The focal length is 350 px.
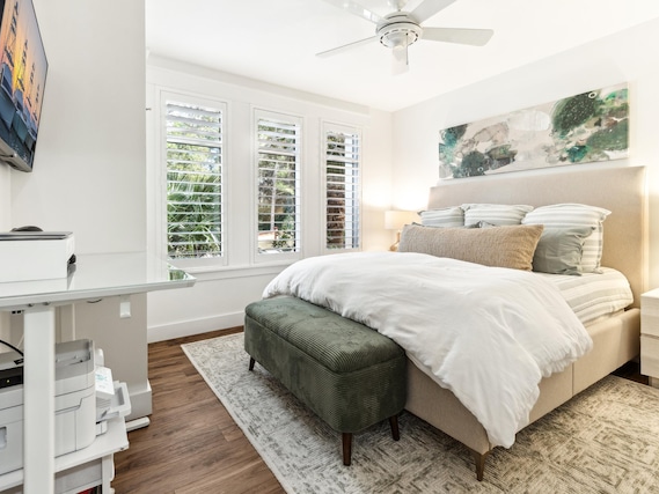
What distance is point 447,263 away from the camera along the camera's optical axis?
2.20 m

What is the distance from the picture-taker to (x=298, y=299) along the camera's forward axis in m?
2.39

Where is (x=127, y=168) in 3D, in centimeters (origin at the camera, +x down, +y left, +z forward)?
(-43, 109, 191)

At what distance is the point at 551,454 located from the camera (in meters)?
1.58

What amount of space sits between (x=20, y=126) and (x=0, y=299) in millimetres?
873

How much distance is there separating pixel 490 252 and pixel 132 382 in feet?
7.59

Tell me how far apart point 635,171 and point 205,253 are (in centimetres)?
362

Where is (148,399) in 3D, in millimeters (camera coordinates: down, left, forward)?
(844, 996, 1946)

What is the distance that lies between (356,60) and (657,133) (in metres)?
2.41

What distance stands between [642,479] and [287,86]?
3958 millimetres

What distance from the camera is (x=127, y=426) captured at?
1816 millimetres

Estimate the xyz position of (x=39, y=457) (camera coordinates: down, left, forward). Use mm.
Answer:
(523, 717, 877)

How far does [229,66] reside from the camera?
130 inches

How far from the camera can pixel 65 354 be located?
1137 mm

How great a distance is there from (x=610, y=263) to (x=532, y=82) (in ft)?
5.78

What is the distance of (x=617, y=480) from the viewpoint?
142 cm

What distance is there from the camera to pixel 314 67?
332 centimetres

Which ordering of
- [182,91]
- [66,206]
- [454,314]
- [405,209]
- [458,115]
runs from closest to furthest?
[454,314]
[66,206]
[182,91]
[458,115]
[405,209]

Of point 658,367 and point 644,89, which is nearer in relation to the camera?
point 658,367

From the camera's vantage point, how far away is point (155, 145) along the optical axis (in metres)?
3.06

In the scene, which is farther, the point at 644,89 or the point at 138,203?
the point at 644,89

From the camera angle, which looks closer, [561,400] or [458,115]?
[561,400]

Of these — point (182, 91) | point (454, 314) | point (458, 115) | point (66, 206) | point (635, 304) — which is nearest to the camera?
point (454, 314)
